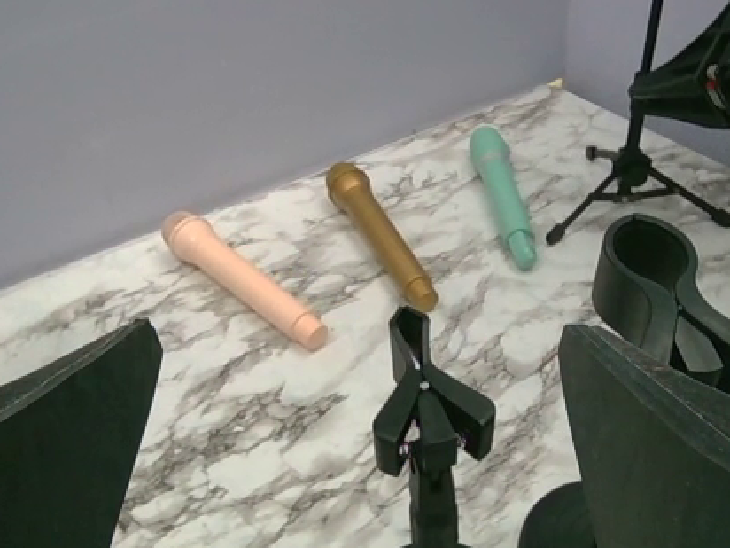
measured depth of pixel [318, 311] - 669 millimeters
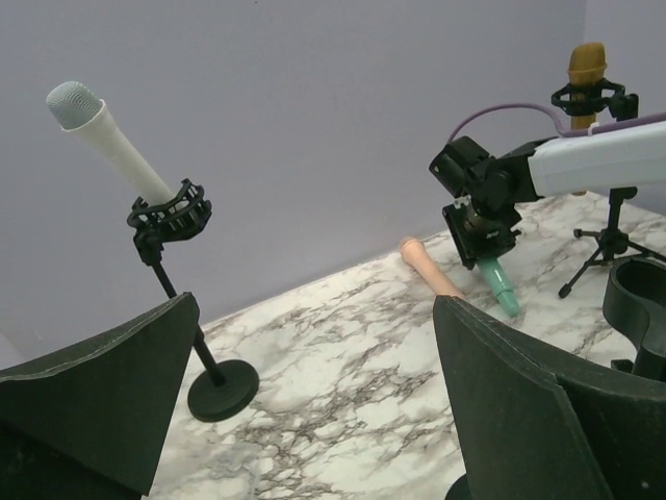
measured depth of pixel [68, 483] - 77 millimeters
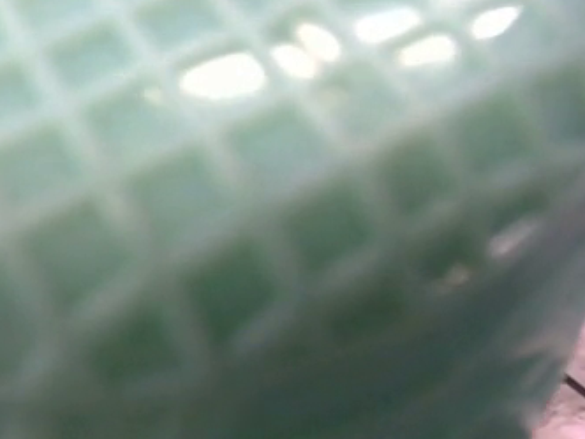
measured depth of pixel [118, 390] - 45 millimeters
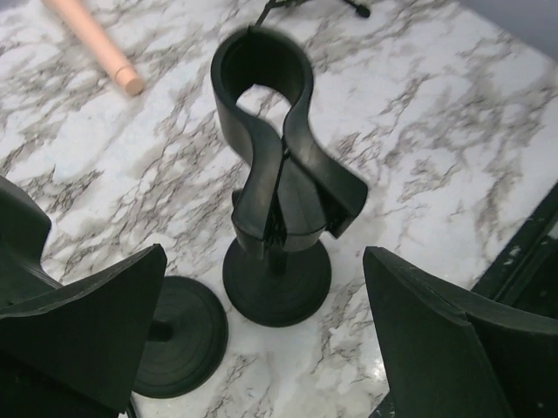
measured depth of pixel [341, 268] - 355 millimeters
